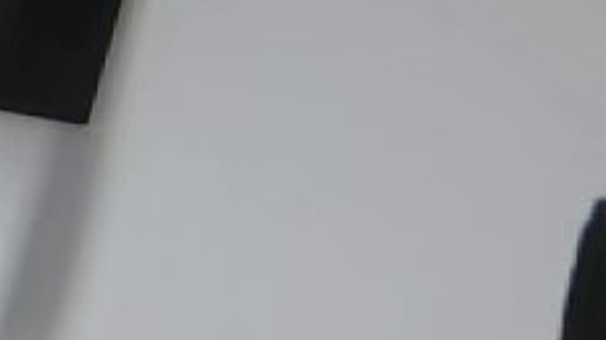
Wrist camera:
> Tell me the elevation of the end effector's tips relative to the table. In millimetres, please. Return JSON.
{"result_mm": 233}
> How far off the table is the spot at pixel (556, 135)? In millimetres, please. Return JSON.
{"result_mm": 0}
